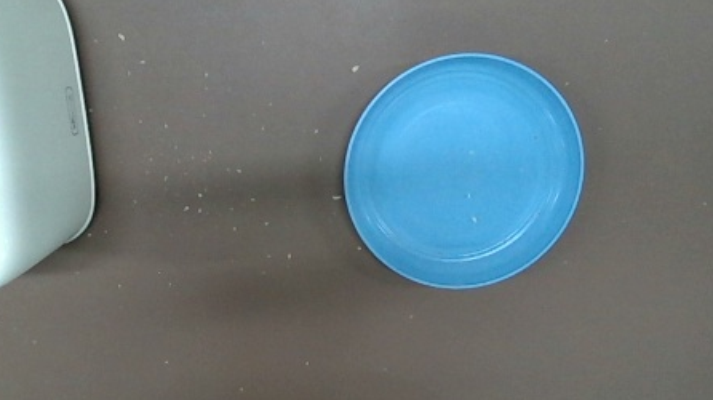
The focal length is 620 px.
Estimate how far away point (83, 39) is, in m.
0.516
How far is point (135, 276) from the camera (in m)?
0.568
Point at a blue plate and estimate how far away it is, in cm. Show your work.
Position in the image: (464, 162)
Opposite edges: (346, 170), (582, 170)
Span in pixels = 582 - 346 = 236 px
True span ~ 19.7 cm
Distance = focal length * true span / span in pixels = 620 * 19.7 / 236 = 51.8 cm
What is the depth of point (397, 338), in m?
0.578
